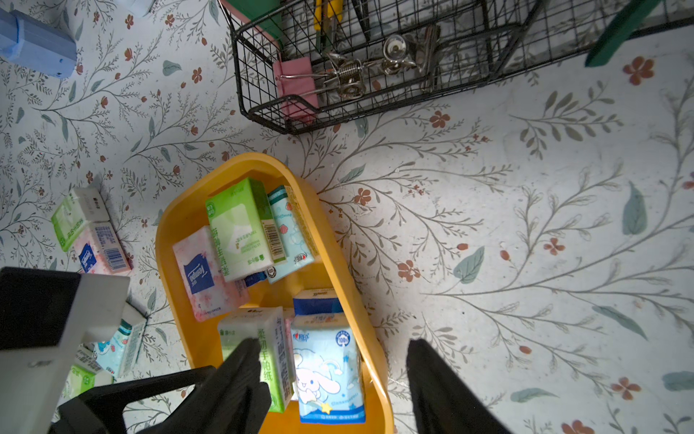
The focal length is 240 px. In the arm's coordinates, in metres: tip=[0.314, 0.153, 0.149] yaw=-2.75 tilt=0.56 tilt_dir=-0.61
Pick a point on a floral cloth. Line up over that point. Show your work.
Floral cloth: at (507, 199)
Going straight down, the gripper lands at: (387, 270)
Gap right in the picture ≈ 0.098 m
Gap up in the picture ≈ 0.062 m
Picture right, in the arm's axes = (cos(yaw), sin(yaw)) = (cos(-2.75), sin(-2.75)) = (-0.924, -0.382)
Picture up, in the arm's axes = (-sin(yaw), cos(yaw)) = (0.382, -0.924)
Move = gap right * picture right + gap up * picture up = 0.098 * (-0.924, -0.382) + 0.062 * (0.382, -0.924) = (-0.067, -0.095) m
Goal = tip + move = (0.314, 0.153) + (-0.067, -0.095) = (0.247, 0.058) m
Distance to move = sqrt((-0.067)^2 + (-0.095)^2) = 0.116 m
Already lined up (within 0.02 m)? 0.116 >= 0.02, so no
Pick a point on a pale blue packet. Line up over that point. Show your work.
Pale blue packet: at (326, 351)
Going straight down, the gripper lands at: (387, 270)
Gap right in the picture ≈ -0.037 m
Gap up in the picture ≈ -0.048 m
Picture right, in the arm's axes = (cos(yaw), sin(yaw)) = (cos(-2.75), sin(-2.75)) = (-0.924, -0.382)
Picture up, in the arm's axes = (-sin(yaw), cos(yaw)) = (0.382, -0.924)
Move = gap right * picture right + gap up * picture up = -0.037 * (-0.924, -0.382) + (-0.048) * (0.382, -0.924) = (0.016, 0.058) m
Goal = tip + move = (0.314, 0.153) + (0.016, 0.058) = (0.330, 0.211) m
Distance to move = sqrt(0.016^2 + 0.058^2) = 0.060 m
Already lined up (within 0.02 m)? 0.060 >= 0.02, so no
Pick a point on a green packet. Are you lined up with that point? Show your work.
Green packet: at (239, 213)
Going straight down, the gripper lands at: (387, 270)
Gap right in the picture ≈ -0.118 m
Gap up in the picture ≈ 0.050 m
Picture right, in the arm's axes = (cos(yaw), sin(yaw)) = (cos(-2.75), sin(-2.75)) = (-0.924, -0.382)
Picture up, in the arm's axes = (-sin(yaw), cos(yaw)) = (0.382, -0.924)
Move = gap right * picture right + gap up * picture up = -0.118 * (-0.924, -0.382) + 0.050 * (0.382, -0.924) = (0.128, -0.001) m
Goal = tip + move = (0.314, 0.153) + (0.128, -0.001) = (0.442, 0.152) m
Distance to move = sqrt(0.128^2 + (-0.001)^2) = 0.128 m
Lined up (within 0.02 m)? 0.128 >= 0.02, so no
